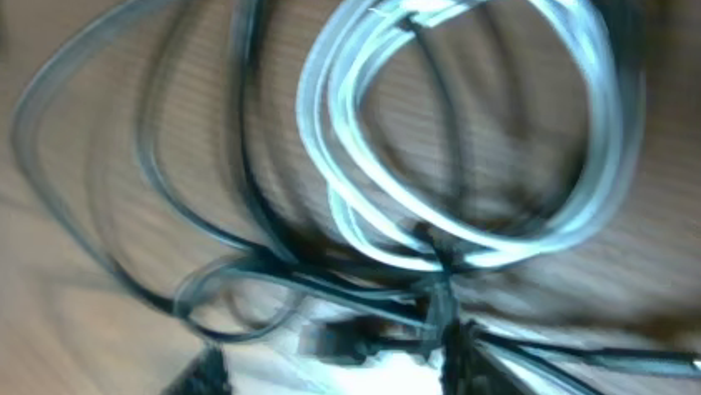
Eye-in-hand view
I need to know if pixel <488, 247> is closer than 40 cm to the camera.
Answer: Yes
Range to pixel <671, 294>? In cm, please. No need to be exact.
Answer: Around 15 cm
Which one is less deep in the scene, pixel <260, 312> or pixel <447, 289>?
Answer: Pixel <447, 289>
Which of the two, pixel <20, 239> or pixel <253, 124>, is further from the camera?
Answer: Pixel <20, 239>
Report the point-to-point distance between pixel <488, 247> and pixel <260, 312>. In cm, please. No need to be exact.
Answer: Around 10 cm
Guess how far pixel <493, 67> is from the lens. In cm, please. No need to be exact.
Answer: Around 17 cm
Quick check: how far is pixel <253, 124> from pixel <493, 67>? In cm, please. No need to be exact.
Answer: Around 9 cm
